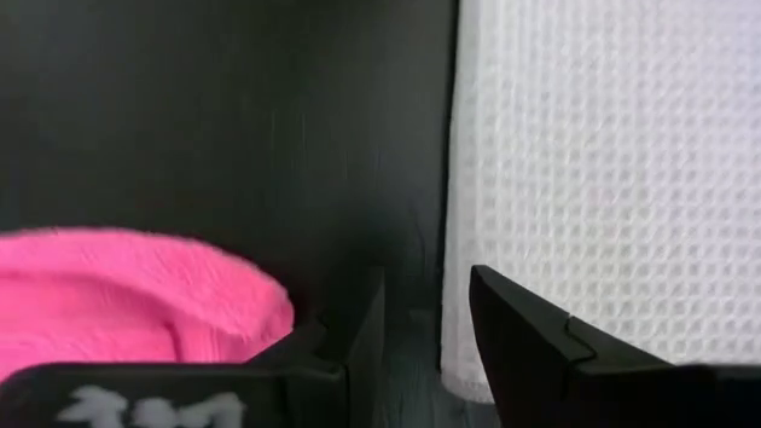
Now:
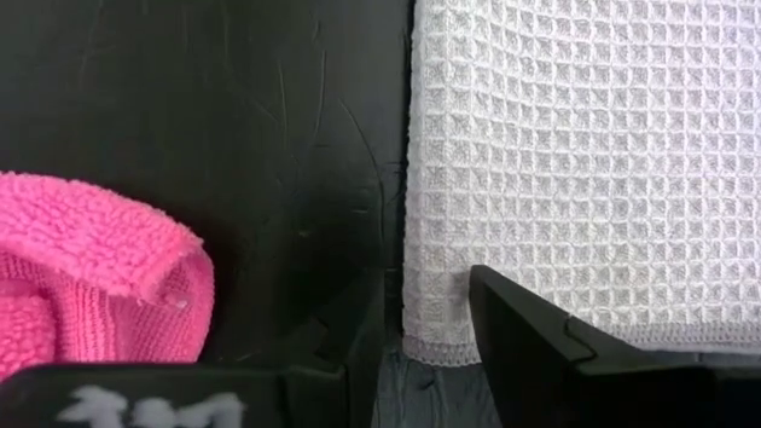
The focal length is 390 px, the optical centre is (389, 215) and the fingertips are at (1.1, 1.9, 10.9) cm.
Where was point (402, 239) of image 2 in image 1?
[442, 272]
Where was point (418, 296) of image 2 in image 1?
[457, 342]
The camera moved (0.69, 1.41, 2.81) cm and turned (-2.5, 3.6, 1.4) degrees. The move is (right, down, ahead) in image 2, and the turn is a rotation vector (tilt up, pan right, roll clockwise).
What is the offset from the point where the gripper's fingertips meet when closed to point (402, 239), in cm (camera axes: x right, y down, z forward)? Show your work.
Same point in image 1: (442, 272)
Lens distortion: small
Corrected for the turn = (442, 272) rotated by (2.5, -3.6, -1.4) degrees = (418, 253)
Parallax in x = 418 - 402 = 16 px
Pixels from centre = 418 - 389 = 29 px
Depth = (focal length * move right - pixels from centre * move ahead) / parallax = (390 * 0.69 - 29 * 2.81) / 16 = (269.1 - 81.49) / 16 = 187.61 / 16 = 11.7 cm
Right of the camera = (x - centre x) * depth / focal length = (402 - 389) * 11.7 / 390 = 0.4 cm
Down from the camera = (y - centre y) * depth / focal length = (239 - 215) * 11.7 / 390 = 0.7 cm
Offset = (right, down, depth) - fingertips = (0.4, 0.7, 11.7) - (1.1, 1.9, 10.9) = (-0.7, -1.2, 0.8) cm
Between the fingers? maybe
